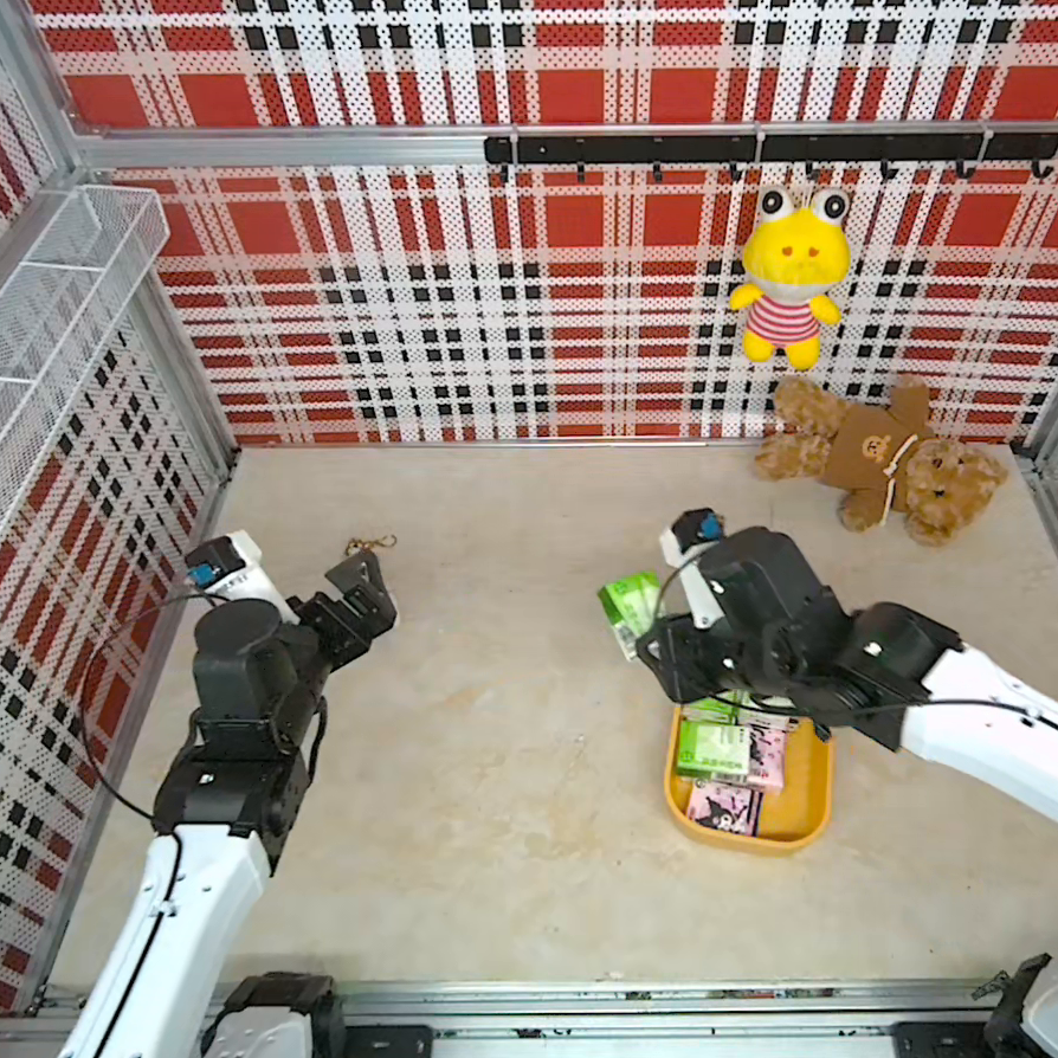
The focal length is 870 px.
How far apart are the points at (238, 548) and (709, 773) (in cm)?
50.0
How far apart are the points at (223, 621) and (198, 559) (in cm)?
10.3
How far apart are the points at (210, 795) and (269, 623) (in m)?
0.116
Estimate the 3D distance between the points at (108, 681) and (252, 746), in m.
0.519
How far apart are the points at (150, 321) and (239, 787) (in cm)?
72.7
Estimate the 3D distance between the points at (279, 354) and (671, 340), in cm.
52.8
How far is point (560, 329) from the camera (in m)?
1.142
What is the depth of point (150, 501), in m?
1.105
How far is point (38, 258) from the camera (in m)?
0.812
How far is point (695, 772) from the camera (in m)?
0.886
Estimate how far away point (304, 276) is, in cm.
106.1
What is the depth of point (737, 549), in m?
0.598
